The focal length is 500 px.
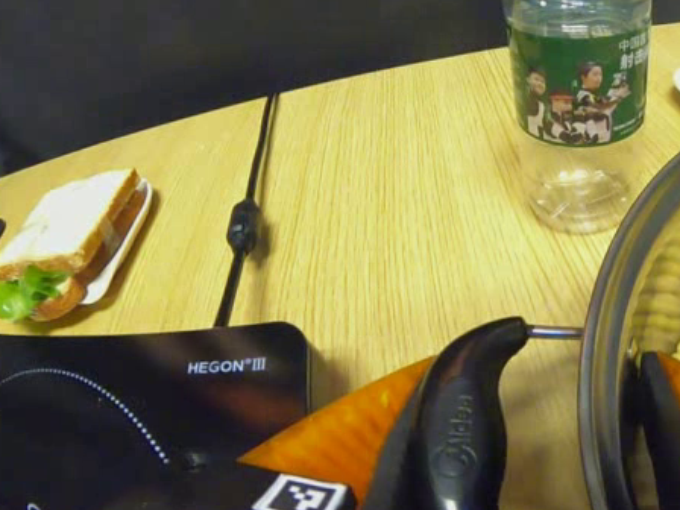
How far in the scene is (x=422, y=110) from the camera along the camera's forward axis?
1.107 ft

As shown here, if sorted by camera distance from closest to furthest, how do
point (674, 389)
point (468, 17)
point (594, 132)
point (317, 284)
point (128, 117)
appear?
point (674, 389)
point (594, 132)
point (317, 284)
point (468, 17)
point (128, 117)

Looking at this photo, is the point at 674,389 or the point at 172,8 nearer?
the point at 674,389

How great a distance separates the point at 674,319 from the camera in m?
0.14

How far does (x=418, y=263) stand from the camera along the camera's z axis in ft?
0.79

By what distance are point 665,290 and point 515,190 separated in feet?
0.42

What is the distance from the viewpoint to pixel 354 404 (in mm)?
127

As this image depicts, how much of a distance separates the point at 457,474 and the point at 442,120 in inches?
11.15

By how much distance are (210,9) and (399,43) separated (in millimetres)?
202

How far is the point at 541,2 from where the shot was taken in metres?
0.13

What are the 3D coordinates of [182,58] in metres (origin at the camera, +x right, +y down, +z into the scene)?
(-0.186, -0.216, 0.468)

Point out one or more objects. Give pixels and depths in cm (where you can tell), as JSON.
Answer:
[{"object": "wooden tabletop", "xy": [384, 169]}, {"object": "black side handle", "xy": [468, 442], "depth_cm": 9.7}, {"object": "flat black induction cooktop", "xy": [126, 396]}]

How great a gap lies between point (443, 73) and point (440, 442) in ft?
1.17

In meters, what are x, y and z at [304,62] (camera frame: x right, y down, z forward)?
(-0.046, -0.210, 0.455)

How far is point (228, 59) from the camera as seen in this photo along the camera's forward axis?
465 mm

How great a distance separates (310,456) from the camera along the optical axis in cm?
10.1

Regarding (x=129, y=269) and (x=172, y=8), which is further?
(x=172, y=8)

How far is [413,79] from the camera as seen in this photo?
0.38 m
